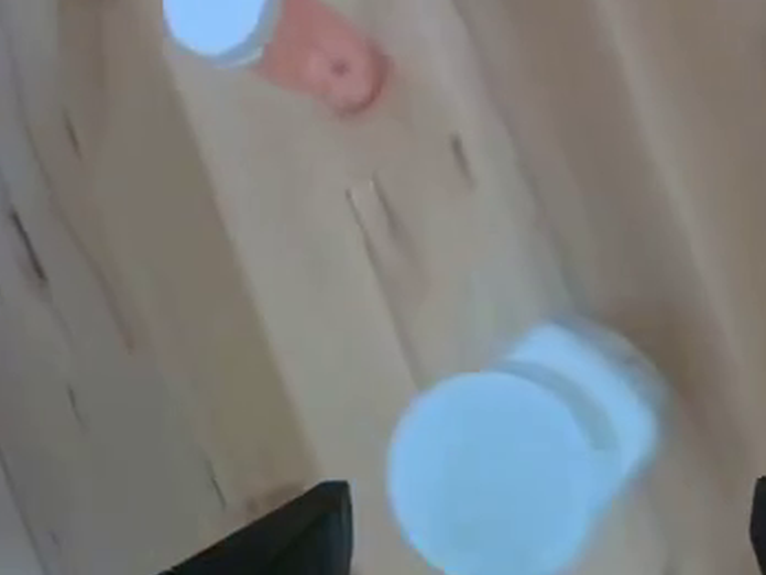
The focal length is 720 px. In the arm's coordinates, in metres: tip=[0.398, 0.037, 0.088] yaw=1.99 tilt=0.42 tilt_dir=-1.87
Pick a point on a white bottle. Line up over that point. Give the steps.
White bottle: pixel (513, 450)
Going straight down, the gripper lands at: (566, 499)
Error right in the image ≈ -0.008 m
Error up in the image ≈ 0.008 m
Image right, in the arm's axes = (cos(yaw), sin(yaw)) = (cos(1.99), sin(1.99)) = (-0.407, 0.913)
Image up, in the arm's axes = (-sin(yaw), cos(yaw)) = (-0.913, -0.407)
Move = error right × image right + error up × image up = -0.008 × (-0.407, 0.913) + 0.008 × (-0.913, -0.407) = (-0.004, -0.011) m
Goal = tip + move = (0.398, 0.037) + (-0.004, -0.011) = (0.394, 0.026) m
Length of the move = √((-0.004)² + (-0.011)²) = 0.012 m
Lined up already (within 0.02 m)? 0.012 < 0.02, so yes
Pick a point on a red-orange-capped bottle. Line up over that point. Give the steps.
Red-orange-capped bottle: pixel (271, 36)
Going straight down, the gripper lands at: (566, 499)
Error right in the image ≈ -0.071 m
Error up in the image ≈ 0.093 m
Image right, in the arm's axes = (cos(yaw), sin(yaw)) = (cos(1.99), sin(1.99)) = (-0.407, 0.913)
Image up, in the arm's axes = (-sin(yaw), cos(yaw)) = (-0.913, -0.407)
Move = error right × image right + error up × image up = -0.071 × (-0.407, 0.913) + 0.093 × (-0.913, -0.407) = (-0.056, -0.103) m
Goal = tip + move = (0.398, 0.037) + (-0.056, -0.103) = (0.342, -0.066) m
Length of the move = √((-0.056)² + (-0.103)²) = 0.117 m
Lined up already (within 0.02 m)? 0.117 ≥ 0.02, so no
